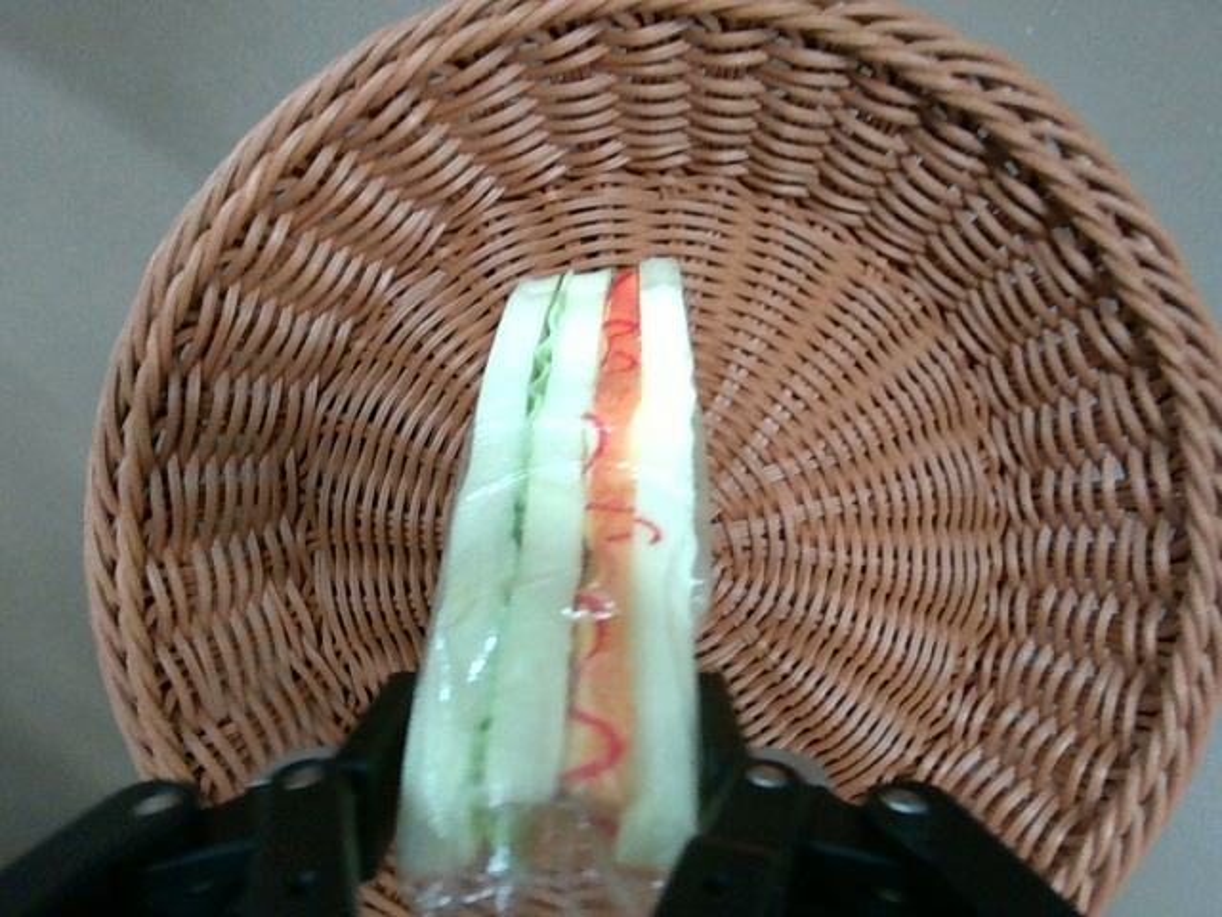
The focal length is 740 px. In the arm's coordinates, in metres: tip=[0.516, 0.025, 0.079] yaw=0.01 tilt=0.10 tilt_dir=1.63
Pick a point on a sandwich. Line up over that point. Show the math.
Sandwich: pixel (575, 516)
Going straight down, the gripper lands at: (561, 705)
Error right in the picture ≈ 0.004 m
Error up in the picture ≈ 0.043 m
Picture right, in the arm's axes = (cos(yaw), sin(yaw)) = (cos(0.01), sin(0.01)) = (1.000, 0.010)
Picture up, in the arm's axes = (-sin(yaw), cos(yaw)) = (-0.010, 1.000)
Move = error right × picture right + error up × picture up = 0.004 × (1.000, 0.010) + 0.043 × (-0.010, 1.000) = (0.004, 0.043) m
Target = tip + move = (0.516, 0.025) + (0.004, 0.043) = (0.520, 0.068) m
Distance to move = √(0.004² + 0.043²) = 0.043 m
Already lined up (within 0.02 m)? 0.043 ≥ 0.02, so no
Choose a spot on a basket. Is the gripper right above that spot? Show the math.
Basket: pixel (915, 381)
Going straight down, the gripper lands at: (561, 705)
Error right in the picture ≈ 0.103 m
Error up in the picture ≈ 0.074 m
Picture right, in the arm's axes = (cos(yaw), sin(yaw)) = (cos(0.01), sin(0.01)) = (1.000, 0.010)
Picture up, in the arm's axes = (-sin(yaw), cos(yaw)) = (-0.010, 1.000)
Move = error right × picture right + error up × picture up = 0.103 × (1.000, 0.010) + 0.074 × (-0.010, 1.000) = (0.102, 0.075) m
Target = tip + move = (0.516, 0.025) + (0.102, 0.075) = (0.618, 0.100) m
Distance to move = √(0.102² + 0.075²) = 0.127 m
Lined up (within 0.02 m)? 0.127 ≥ 0.02, so no
